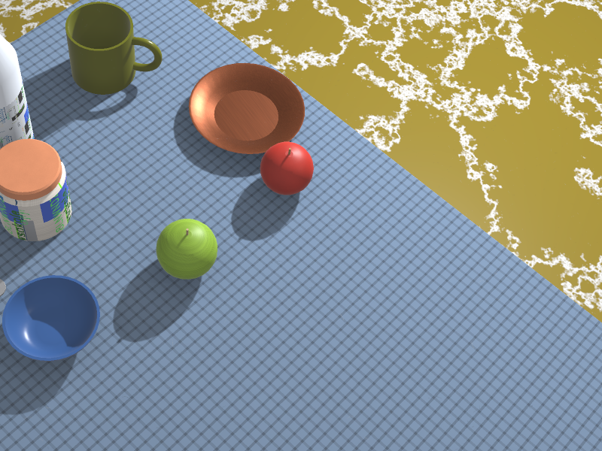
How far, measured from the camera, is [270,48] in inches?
89.98

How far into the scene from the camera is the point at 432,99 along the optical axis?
7.394ft

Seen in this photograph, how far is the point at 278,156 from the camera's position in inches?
45.11

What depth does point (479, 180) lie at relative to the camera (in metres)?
2.144

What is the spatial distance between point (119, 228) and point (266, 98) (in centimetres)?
26.5

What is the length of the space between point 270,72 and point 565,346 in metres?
0.501

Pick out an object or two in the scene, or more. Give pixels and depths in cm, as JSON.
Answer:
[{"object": "plate", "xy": [246, 107], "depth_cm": 124.8}, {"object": "bowl", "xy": [50, 318], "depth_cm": 106.4}]

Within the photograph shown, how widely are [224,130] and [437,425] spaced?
0.448 m

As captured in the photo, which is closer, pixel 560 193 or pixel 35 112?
pixel 35 112

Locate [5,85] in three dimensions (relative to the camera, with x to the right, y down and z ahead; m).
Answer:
(-0.303, -0.144, 1.006)

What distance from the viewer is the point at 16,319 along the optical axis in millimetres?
1049

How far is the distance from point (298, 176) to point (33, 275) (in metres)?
0.321

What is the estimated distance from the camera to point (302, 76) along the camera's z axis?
2250 mm

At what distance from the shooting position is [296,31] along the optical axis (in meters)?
2.323

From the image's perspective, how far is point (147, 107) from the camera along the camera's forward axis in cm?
123.7

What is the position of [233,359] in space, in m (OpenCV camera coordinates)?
(-0.073, 0.146, 1.065)

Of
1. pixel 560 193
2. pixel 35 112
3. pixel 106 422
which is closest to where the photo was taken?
pixel 106 422

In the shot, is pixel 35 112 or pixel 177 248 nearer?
pixel 177 248
